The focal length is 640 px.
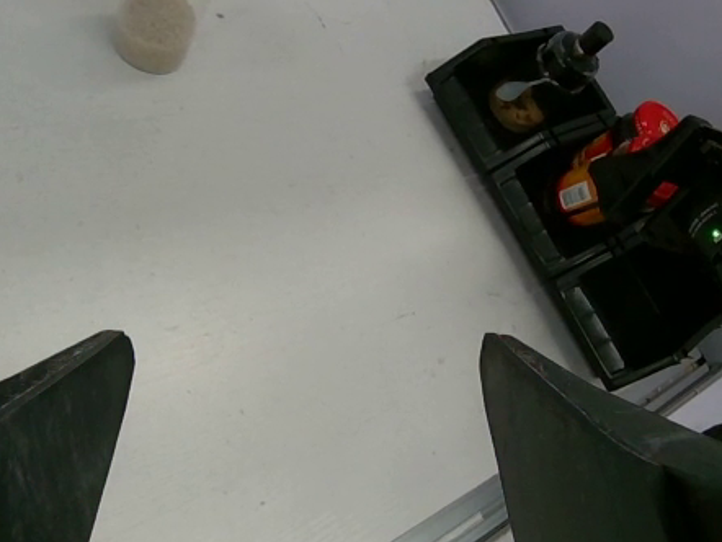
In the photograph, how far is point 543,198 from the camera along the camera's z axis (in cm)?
65.6

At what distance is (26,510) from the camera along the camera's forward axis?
0.096m

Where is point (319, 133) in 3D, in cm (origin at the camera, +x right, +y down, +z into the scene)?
(-4.0, -12.9, 59.9)

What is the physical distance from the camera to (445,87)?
66.1 centimetres

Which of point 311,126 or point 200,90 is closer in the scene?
point 200,90

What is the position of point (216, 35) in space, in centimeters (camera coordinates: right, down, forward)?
(-13.3, -21.7, 58.3)

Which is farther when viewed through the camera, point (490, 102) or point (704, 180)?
point (490, 102)

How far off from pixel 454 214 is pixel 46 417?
0.566m

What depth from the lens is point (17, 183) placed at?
444mm

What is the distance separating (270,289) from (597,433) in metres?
0.436

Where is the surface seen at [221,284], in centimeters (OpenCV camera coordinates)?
(-10.9, 1.1, 49.3)

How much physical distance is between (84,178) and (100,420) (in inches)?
15.33

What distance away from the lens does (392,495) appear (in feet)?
1.633

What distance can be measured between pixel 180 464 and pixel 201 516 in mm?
37

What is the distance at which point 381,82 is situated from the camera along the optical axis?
0.665m

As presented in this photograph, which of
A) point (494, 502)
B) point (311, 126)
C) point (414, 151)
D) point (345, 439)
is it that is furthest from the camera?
point (414, 151)

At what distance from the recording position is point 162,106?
0.526m

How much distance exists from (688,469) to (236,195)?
1.594 feet

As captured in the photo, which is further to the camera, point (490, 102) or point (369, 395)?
point (490, 102)

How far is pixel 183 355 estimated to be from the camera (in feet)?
1.503

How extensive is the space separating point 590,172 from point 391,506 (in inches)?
13.63

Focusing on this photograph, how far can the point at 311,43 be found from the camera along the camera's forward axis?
2.091 ft

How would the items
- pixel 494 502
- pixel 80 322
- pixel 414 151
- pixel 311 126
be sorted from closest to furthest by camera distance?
1. pixel 80 322
2. pixel 494 502
3. pixel 311 126
4. pixel 414 151
